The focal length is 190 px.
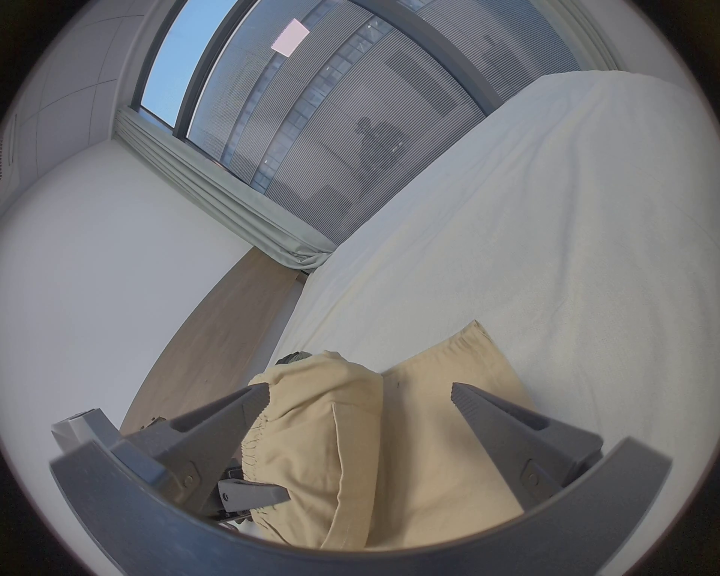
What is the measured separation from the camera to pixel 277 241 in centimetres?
122.5

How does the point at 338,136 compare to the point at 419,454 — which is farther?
the point at 338,136

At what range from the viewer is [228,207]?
1095 millimetres

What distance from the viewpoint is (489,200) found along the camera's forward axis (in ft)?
1.05

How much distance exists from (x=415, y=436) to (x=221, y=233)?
155.2 cm

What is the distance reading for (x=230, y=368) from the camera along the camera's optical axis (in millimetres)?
820

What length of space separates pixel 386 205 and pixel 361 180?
0.28 meters

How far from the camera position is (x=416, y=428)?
0.632 feet

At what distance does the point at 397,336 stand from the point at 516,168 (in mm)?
423

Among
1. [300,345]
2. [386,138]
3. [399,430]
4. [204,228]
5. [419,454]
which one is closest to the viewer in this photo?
[419,454]

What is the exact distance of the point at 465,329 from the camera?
0.21 metres

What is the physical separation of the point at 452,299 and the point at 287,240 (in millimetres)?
1197

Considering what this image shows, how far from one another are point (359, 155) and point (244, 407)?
1.26 meters

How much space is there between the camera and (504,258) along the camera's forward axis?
0.758 ft

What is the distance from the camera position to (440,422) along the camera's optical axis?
0.587 feet

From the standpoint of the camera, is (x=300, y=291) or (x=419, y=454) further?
(x=300, y=291)

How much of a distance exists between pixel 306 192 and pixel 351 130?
1.589 ft

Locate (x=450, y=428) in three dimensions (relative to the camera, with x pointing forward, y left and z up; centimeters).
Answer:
(16.6, -9.6, -14.6)

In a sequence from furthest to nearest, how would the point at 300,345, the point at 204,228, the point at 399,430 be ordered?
the point at 204,228, the point at 300,345, the point at 399,430

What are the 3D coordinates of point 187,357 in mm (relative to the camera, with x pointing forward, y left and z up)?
(711, 816, -327)

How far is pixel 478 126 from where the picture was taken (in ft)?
2.04

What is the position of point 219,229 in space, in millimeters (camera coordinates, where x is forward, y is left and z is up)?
(1191, 1004, 428)
